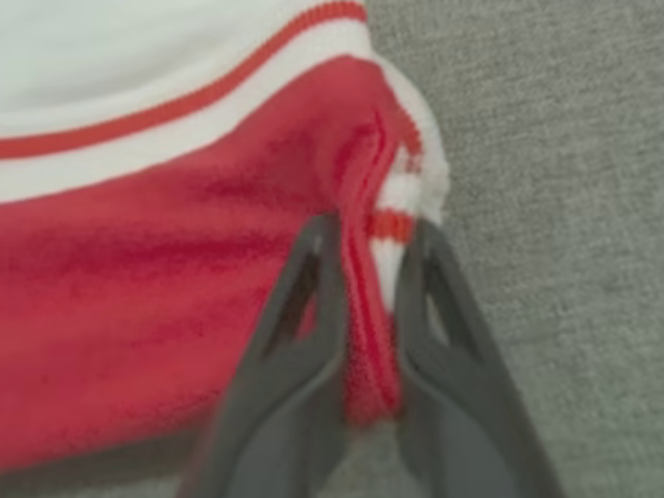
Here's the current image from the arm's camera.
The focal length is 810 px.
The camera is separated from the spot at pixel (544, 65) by 5.2 inches.
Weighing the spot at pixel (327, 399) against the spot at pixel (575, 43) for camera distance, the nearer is the spot at pixel (327, 399).
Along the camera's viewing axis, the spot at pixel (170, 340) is 4.6 inches out.
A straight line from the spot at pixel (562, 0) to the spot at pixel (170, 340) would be 3.4 inches long.
